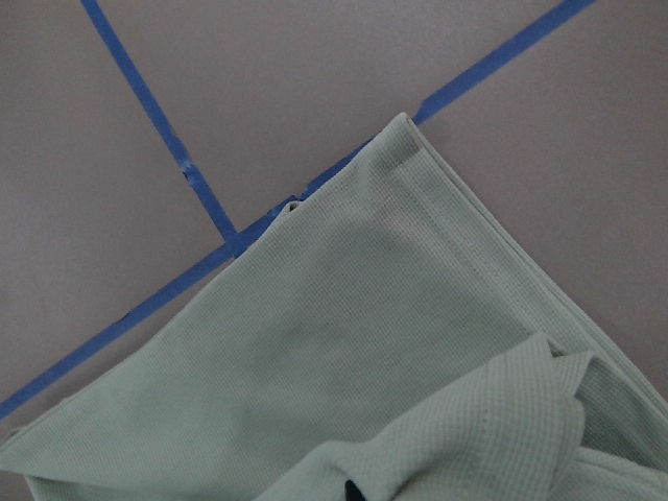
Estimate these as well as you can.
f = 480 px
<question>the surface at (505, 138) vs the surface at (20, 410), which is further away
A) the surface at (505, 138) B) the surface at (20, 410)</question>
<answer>B) the surface at (20, 410)</answer>
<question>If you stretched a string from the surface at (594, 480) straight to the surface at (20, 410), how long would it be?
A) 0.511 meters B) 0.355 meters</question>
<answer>B) 0.355 meters</answer>
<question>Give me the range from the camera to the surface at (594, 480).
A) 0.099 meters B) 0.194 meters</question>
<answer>B) 0.194 meters</answer>
